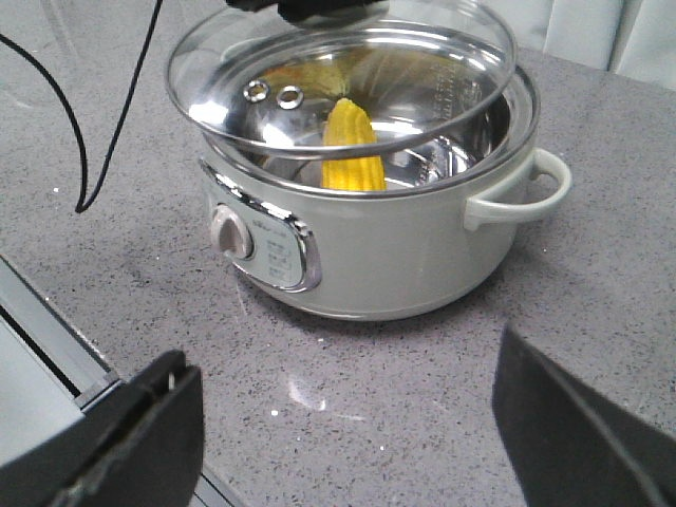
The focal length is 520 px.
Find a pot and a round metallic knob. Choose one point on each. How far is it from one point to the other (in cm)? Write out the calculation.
Pot: pixel (395, 252), depth ≈ 32.0 cm
Round metallic knob: pixel (230, 238), depth ≈ 34.5 cm
Offset in the image plane ≈ 10.7 cm
Depth offset = 34.5 - 32.0 = 2.5 cm
Total distance = √(offset in the image plane² + depth offset²) = √(10.7² + 2.5²) = 11.0 cm
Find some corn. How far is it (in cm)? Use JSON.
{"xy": [349, 126], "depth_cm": 41.7}
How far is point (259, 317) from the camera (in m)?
0.40
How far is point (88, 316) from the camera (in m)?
0.41
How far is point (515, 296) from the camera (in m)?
0.41
